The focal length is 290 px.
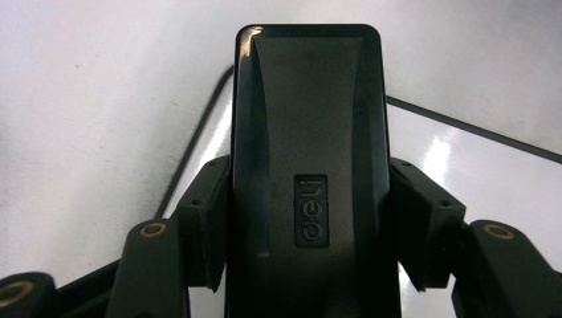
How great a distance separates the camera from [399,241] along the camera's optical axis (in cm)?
7.6

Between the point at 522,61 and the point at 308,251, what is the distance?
0.432 ft

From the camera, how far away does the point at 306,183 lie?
0.079 metres

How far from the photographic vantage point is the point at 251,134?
82mm

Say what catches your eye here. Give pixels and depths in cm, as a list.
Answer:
- black deli-branded stapler-like box [308, 164]: 8.0 cm

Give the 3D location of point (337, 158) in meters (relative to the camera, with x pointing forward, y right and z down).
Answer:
(0.080, 0.016, 0.000)

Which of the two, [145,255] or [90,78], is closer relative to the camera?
[145,255]

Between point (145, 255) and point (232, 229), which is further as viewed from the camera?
point (232, 229)

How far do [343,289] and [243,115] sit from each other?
54mm

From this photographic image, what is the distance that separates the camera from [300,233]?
7.6 cm

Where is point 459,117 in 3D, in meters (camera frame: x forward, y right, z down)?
(0.124, 0.077, -0.018)

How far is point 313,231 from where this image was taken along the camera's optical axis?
76mm

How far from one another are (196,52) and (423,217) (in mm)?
122

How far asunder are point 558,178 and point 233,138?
5.00 inches

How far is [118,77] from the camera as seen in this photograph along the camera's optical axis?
13.9 centimetres

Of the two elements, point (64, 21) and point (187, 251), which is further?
point (64, 21)

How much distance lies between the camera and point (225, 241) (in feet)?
0.256

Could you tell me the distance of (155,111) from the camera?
134mm
